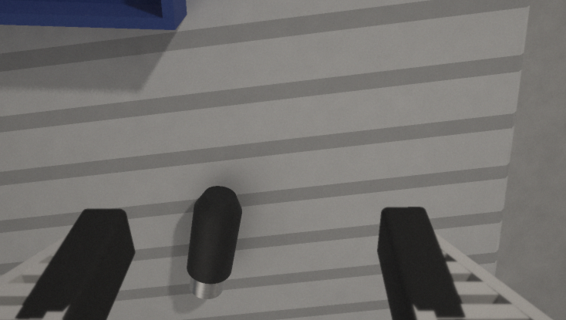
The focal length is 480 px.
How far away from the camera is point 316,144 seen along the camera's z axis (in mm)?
197

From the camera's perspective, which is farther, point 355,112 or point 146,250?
point 146,250

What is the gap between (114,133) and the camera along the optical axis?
0.194m

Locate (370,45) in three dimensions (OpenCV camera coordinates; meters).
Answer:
(0.032, -0.042, 0.177)

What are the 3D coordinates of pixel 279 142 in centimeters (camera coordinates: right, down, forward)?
(-0.1, -0.7, 19.6)

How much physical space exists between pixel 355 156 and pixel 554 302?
126.3cm

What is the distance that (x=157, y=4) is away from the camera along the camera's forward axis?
16.6 cm

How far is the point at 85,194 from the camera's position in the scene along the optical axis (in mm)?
208

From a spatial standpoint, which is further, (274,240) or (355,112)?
(274,240)

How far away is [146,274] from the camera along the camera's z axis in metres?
0.230

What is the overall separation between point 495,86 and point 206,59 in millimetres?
111

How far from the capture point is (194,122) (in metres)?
0.192

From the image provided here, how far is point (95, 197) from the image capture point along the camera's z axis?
20.9 cm

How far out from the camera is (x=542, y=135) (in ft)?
3.205

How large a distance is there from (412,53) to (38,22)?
12.7 centimetres

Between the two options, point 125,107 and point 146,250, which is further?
point 146,250

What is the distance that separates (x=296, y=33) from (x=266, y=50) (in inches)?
0.50
